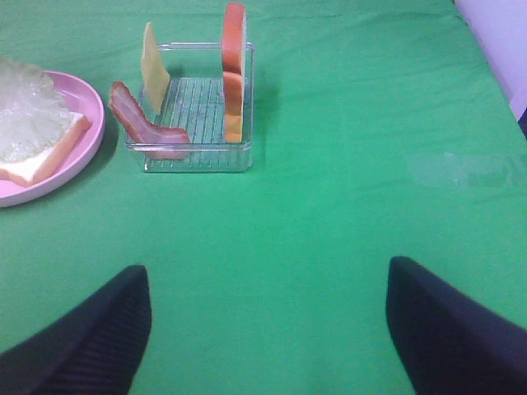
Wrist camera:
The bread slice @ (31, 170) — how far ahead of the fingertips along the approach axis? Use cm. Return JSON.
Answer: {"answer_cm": 31.5}
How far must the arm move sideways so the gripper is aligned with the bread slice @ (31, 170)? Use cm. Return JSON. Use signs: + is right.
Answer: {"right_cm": -23.6}
